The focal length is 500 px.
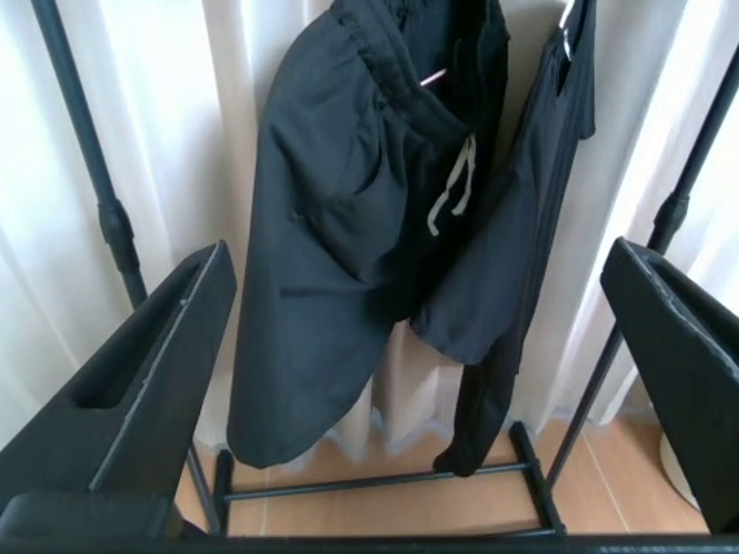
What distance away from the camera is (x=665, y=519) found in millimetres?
1159

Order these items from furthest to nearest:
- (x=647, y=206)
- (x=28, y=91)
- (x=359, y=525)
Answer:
(x=359, y=525) > (x=647, y=206) > (x=28, y=91)

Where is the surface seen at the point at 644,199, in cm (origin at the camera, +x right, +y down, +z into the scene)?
(48.3, -13.7, 86.0)

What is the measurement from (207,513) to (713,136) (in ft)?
4.04

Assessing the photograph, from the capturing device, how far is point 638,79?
28.22 inches

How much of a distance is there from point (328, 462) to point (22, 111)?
0.98m

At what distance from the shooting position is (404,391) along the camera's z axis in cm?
115.6

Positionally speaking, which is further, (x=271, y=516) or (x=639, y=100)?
(x=271, y=516)

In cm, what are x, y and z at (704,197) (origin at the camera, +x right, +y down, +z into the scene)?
(60.2, -14.3, 87.3)

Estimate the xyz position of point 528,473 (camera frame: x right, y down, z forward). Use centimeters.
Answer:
(39.7, 48.9, 122.6)

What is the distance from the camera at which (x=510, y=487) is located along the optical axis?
121.3cm

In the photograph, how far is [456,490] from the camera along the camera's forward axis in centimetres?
120.7

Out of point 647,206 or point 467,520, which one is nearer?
point 647,206

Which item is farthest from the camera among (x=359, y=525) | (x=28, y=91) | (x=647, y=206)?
(x=359, y=525)

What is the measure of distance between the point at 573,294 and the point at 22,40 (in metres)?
0.97

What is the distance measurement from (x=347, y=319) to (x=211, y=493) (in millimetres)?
831

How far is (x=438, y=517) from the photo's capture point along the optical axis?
1.15 meters

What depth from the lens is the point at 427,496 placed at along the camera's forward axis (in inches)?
46.97

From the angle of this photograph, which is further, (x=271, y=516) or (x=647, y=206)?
(x=271, y=516)

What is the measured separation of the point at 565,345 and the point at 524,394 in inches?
8.83

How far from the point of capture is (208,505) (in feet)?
3.80

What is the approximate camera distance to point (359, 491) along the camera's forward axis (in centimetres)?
120.3

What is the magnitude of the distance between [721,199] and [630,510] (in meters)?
0.77
